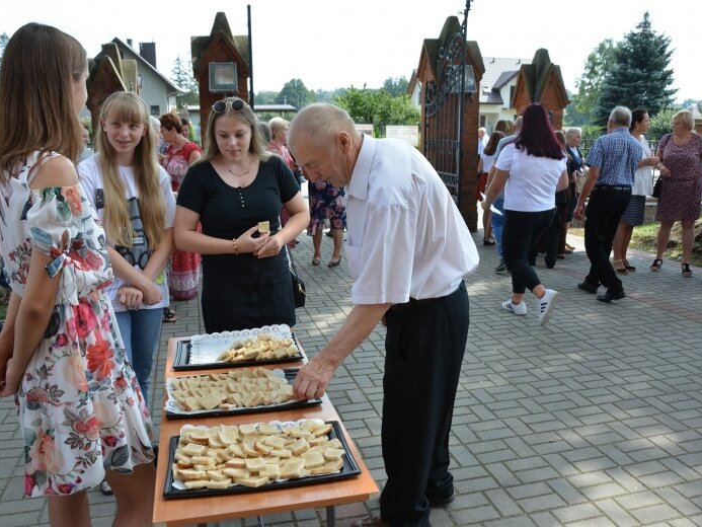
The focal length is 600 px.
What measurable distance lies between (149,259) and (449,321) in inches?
60.3

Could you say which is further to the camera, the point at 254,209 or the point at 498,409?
the point at 498,409

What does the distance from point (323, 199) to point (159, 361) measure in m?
3.83

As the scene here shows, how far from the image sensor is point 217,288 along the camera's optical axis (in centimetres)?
319

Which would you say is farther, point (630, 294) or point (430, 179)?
point (630, 294)

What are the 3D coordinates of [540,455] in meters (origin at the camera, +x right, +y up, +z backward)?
(1.10, -1.11, -3.49)

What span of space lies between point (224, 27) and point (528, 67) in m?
5.36

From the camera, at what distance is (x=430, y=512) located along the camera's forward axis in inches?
112

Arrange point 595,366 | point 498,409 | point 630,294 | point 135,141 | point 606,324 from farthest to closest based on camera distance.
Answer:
point 630,294, point 606,324, point 595,366, point 498,409, point 135,141

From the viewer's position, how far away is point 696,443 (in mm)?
3613

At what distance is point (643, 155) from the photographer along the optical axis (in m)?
7.79

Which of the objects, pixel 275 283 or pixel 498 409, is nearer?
pixel 275 283

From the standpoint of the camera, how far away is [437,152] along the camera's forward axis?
11635 millimetres

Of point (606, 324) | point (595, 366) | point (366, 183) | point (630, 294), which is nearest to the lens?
point (366, 183)

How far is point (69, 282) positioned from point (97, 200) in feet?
3.93

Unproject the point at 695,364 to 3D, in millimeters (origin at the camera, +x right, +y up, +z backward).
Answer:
(2804, -821, -4916)

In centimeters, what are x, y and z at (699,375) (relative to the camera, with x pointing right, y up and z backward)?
(270, -87, -468)

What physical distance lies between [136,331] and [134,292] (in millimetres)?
294

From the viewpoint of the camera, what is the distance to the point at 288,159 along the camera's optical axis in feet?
28.2

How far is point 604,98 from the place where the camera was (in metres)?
32.8

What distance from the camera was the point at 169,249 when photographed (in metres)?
3.08

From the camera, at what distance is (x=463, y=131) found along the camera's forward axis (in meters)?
10.5

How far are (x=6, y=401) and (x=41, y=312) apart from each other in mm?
3107
